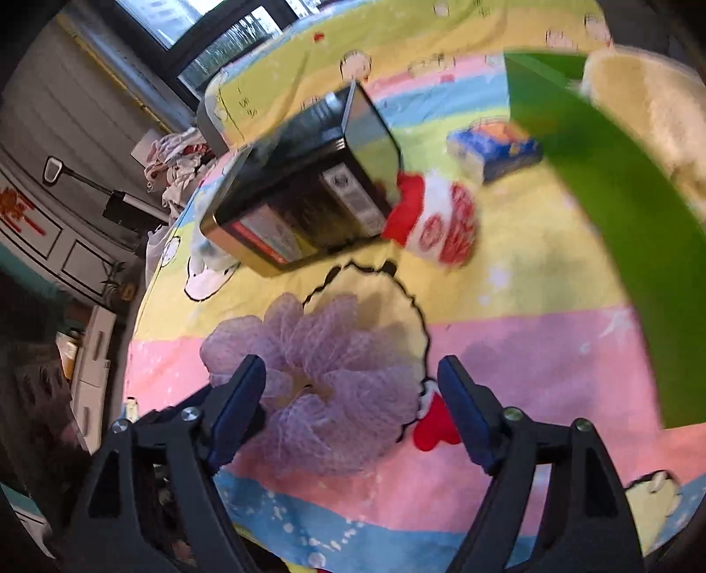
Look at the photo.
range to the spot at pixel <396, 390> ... 13.7 cm.
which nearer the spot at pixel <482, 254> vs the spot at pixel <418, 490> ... The spot at pixel <418, 490>.
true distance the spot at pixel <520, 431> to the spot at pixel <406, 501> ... 8.8 cm.
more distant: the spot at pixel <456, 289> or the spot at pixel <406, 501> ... The spot at pixel <456, 289>.
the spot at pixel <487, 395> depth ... 8.0 cm.
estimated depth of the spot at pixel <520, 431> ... 6.1 cm.
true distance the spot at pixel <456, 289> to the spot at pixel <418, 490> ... 12.0 cm.
